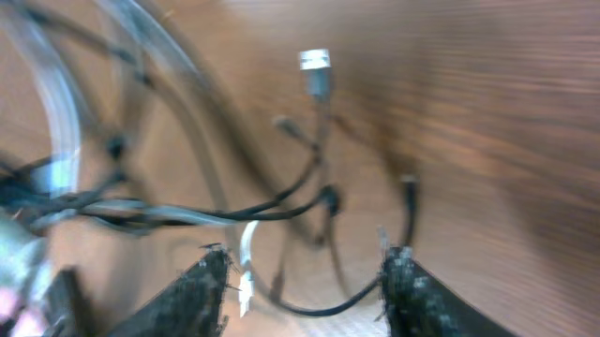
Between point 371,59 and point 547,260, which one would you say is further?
point 371,59

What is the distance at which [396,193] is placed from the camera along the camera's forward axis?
0.257 meters

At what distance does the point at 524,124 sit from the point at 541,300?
0.395 ft

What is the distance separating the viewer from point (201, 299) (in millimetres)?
75

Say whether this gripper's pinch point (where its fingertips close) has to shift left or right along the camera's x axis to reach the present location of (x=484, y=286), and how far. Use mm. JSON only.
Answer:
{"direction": "right", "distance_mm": 122}

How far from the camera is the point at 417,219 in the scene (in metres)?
0.238

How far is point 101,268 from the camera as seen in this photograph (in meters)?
0.497

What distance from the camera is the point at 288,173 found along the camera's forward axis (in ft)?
1.114

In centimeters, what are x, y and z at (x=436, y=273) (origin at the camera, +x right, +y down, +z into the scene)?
(9.9, 7.6, 21.6)

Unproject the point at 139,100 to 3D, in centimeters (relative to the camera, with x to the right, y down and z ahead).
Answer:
(-37.2, -15.6, 71.4)

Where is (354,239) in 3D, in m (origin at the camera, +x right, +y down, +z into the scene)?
(0.050, 0.062, 0.262)

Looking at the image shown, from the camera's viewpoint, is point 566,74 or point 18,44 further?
point 18,44

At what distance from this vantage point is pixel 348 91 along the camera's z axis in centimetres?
33.7

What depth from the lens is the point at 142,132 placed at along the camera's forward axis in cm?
62.4

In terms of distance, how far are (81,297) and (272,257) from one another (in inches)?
15.20

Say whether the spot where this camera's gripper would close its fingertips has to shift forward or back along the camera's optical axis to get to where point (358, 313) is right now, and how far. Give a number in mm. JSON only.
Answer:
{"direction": "forward", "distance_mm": 141}

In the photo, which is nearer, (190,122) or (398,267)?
(398,267)

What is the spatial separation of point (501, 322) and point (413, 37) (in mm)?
264

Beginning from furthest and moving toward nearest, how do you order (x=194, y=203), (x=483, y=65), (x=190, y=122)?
(x=190, y=122), (x=194, y=203), (x=483, y=65)

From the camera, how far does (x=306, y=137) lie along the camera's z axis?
0.346m

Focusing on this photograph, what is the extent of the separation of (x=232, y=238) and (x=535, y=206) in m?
0.282

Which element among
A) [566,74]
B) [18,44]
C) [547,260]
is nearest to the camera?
[547,260]

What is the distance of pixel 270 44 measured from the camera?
474 millimetres

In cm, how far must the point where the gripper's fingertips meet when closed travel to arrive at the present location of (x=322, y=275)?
18.3

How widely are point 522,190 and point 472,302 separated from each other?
0.083 meters

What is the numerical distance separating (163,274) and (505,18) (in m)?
0.469

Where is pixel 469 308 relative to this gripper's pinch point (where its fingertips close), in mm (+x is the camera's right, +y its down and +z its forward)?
(34, -7, -35)
